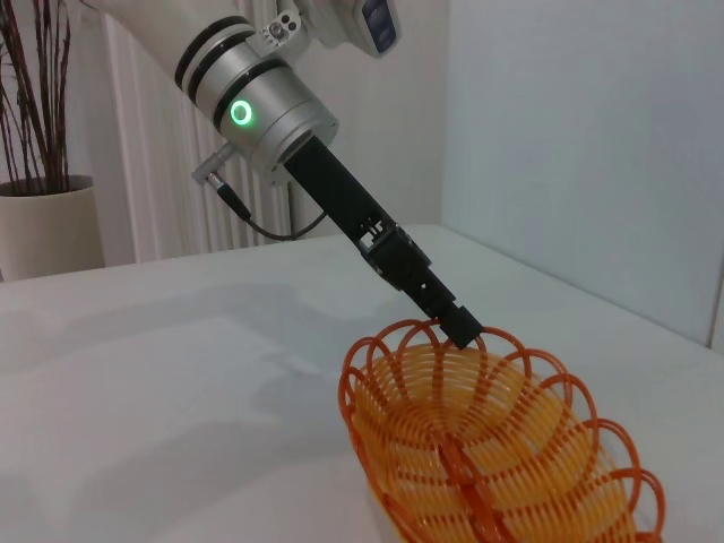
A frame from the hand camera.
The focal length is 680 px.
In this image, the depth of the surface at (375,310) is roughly 59.7 centimetres.
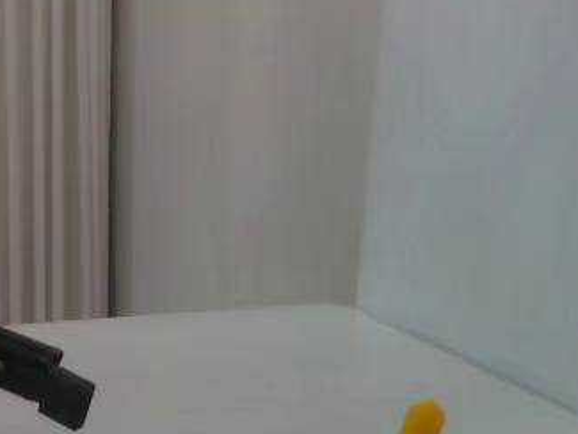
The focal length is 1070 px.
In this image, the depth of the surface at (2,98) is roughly 200.7 centimetres.
